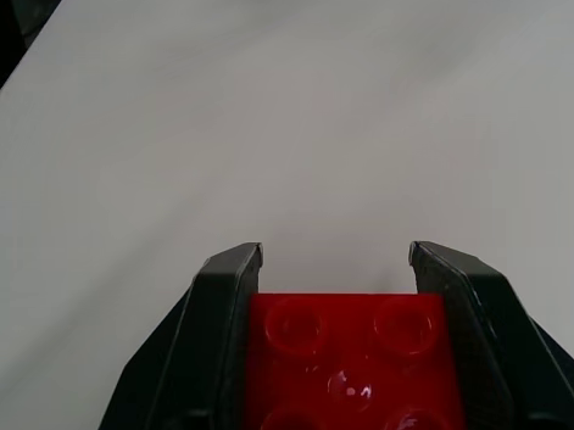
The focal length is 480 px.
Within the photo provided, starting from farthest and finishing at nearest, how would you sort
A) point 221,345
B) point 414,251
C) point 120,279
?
1. point 120,279
2. point 414,251
3. point 221,345

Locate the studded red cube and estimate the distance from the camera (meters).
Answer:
(352, 409), 0.067 meters

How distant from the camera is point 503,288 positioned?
0.069 meters

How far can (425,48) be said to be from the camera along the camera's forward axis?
0.180 m

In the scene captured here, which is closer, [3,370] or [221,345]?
[221,345]

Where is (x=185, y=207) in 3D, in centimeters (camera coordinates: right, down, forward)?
(-2.8, -0.2, 13.7)

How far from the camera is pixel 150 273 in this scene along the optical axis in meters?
0.125

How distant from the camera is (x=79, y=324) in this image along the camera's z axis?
118mm

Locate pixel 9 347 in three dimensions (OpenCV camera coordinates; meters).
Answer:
(-0.066, 0.032, 0.115)

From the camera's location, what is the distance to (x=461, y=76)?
170 mm

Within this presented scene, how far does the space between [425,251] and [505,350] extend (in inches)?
1.30

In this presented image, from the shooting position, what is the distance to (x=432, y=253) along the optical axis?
0.088 m

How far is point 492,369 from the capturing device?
59 millimetres

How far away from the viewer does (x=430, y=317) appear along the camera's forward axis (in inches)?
2.88

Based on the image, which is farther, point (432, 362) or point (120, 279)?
point (120, 279)

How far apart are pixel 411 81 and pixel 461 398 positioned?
5.01 inches
